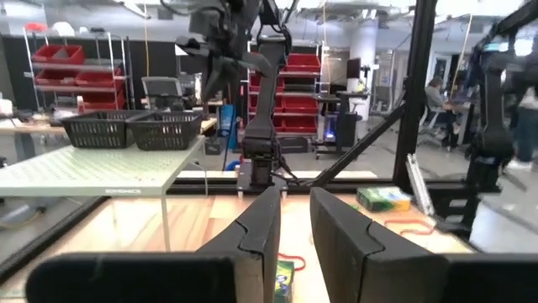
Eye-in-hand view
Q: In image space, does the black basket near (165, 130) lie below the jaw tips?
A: No
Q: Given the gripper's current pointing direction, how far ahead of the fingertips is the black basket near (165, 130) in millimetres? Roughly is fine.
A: Approximately 353 millimeters
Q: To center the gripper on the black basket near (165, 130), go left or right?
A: Left
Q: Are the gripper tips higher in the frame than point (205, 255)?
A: Yes
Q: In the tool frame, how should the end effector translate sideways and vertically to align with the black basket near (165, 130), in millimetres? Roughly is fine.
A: Left 193 millimeters, then down 66 millimeters
